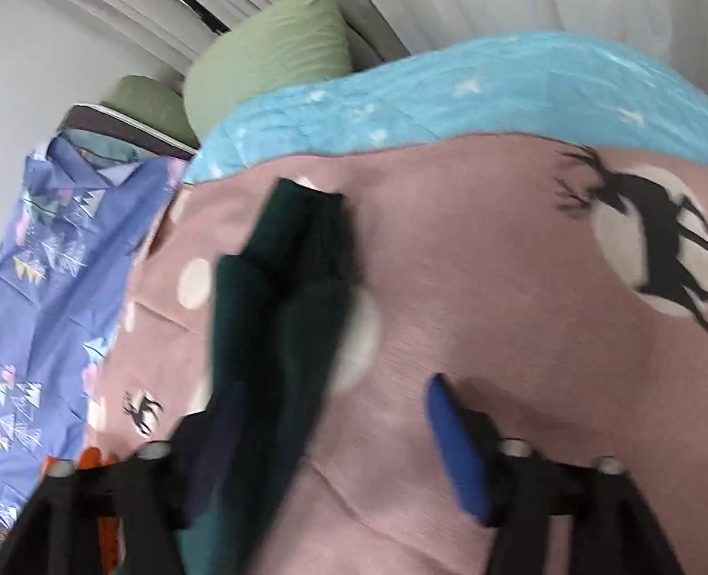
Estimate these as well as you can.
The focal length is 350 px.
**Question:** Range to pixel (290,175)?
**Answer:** The camera is 29.7 centimeters from pixel (290,175).

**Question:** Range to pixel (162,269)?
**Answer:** The camera is 43.3 centimeters from pixel (162,269).

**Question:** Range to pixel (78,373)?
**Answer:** The camera is 68.1 centimeters from pixel (78,373).

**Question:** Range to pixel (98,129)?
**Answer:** The camera is 65.8 centimeters from pixel (98,129).

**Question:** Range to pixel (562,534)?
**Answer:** The camera is 7.2 centimeters from pixel (562,534).

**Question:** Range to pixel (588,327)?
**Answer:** The camera is 9.4 centimeters from pixel (588,327).

